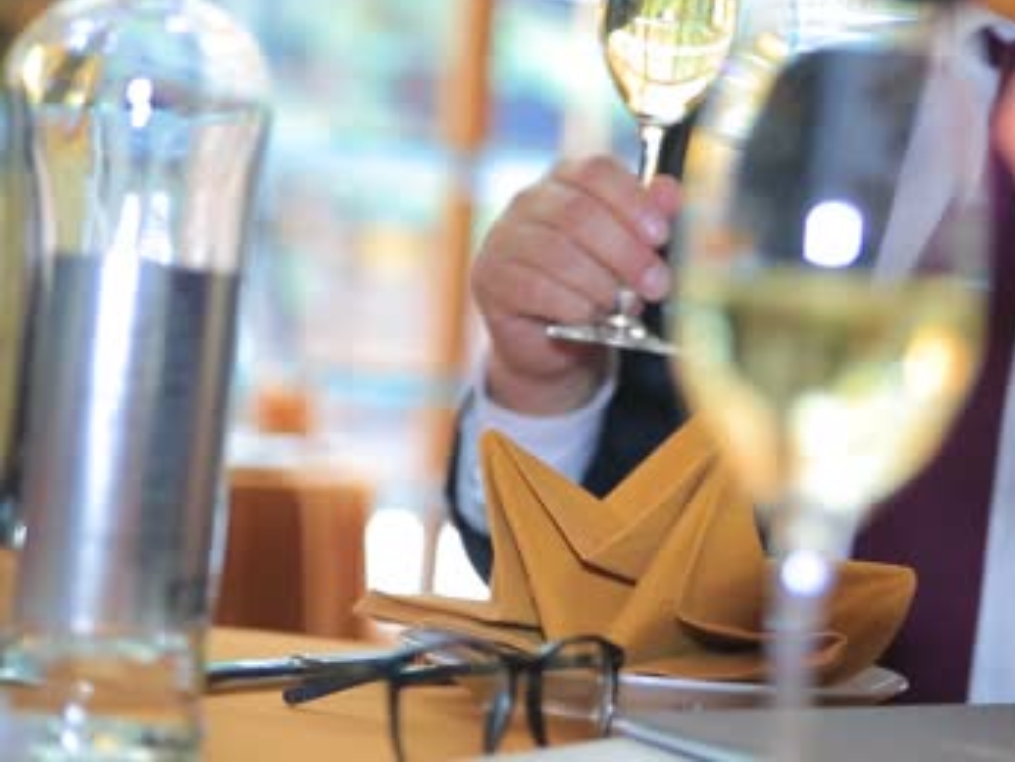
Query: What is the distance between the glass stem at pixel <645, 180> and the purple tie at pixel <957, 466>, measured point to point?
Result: approx. 22 centimetres
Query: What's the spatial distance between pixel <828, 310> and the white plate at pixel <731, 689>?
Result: approx. 31 centimetres
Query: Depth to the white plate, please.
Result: approx. 136 centimetres
